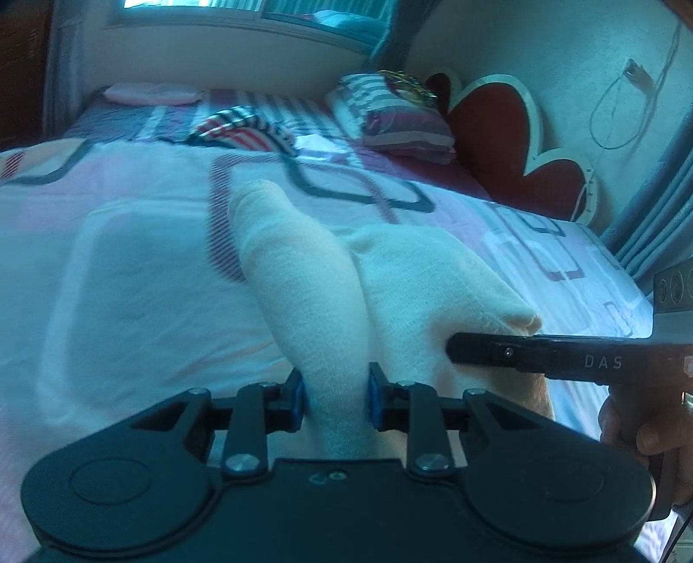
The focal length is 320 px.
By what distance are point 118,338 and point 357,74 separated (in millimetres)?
1787

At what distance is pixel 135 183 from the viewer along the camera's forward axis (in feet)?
0.987

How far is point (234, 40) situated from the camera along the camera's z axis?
1.232 meters

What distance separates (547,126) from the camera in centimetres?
111.5

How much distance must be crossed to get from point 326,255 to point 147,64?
180.9 centimetres

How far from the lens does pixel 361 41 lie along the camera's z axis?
58.13 inches

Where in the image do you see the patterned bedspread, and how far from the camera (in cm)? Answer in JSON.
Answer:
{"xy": [129, 269], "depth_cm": 22.9}

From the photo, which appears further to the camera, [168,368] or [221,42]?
[221,42]

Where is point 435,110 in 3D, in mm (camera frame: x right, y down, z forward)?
(470, -903, 1342)

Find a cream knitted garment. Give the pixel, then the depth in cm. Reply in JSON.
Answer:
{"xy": [302, 277], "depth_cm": 15.0}

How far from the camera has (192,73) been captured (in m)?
1.275

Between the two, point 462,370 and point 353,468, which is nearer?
point 353,468

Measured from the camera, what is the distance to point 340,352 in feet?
0.430

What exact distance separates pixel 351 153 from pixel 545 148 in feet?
2.961

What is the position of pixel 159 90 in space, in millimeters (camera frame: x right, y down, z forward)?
(-855, -968, 1118)

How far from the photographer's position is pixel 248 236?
174 mm

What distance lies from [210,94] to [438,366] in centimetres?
170.9

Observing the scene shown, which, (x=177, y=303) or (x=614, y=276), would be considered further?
(x=614, y=276)

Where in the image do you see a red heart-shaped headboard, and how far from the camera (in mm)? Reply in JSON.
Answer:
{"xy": [511, 126], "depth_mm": 1231}

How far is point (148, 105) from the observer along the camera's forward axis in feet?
3.463
